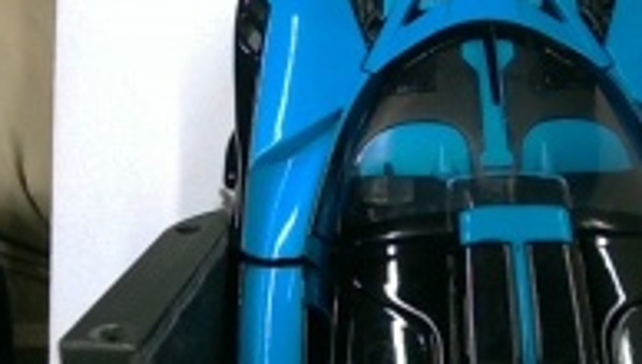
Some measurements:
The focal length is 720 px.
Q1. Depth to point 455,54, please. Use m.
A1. 0.084 meters.

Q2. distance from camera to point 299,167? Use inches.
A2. The camera is 3.1 inches from point 299,167.

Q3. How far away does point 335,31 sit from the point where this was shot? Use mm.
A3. About 91 millimeters from the camera.

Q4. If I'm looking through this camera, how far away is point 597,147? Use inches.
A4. Somewhere near 3.3 inches.

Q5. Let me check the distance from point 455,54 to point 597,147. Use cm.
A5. Roughly 2.0 centimeters.

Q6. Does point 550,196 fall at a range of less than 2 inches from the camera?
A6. No.

